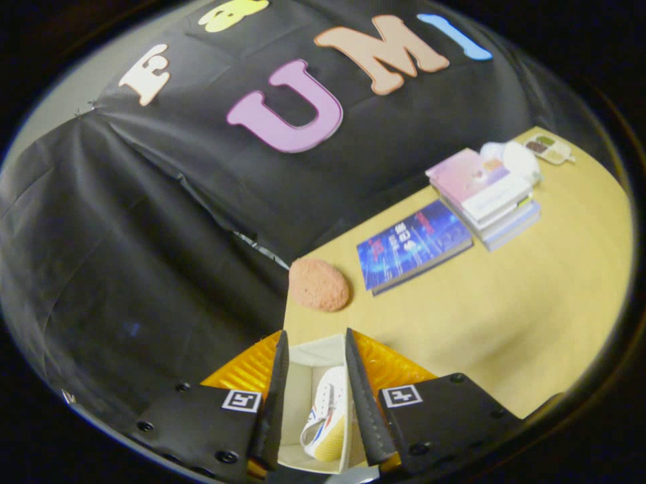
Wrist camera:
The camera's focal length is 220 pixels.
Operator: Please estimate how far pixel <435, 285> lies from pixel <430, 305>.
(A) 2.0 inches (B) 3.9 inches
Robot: A
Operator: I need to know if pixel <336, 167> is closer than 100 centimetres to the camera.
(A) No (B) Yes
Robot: B
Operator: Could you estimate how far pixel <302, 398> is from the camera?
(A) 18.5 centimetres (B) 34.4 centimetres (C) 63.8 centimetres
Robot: B
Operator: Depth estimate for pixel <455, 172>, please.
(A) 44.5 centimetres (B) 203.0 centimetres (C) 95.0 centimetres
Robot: A
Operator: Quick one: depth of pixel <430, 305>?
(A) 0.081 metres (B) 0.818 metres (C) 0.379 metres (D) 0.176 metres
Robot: C
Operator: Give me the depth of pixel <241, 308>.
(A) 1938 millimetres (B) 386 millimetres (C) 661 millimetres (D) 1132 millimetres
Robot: C
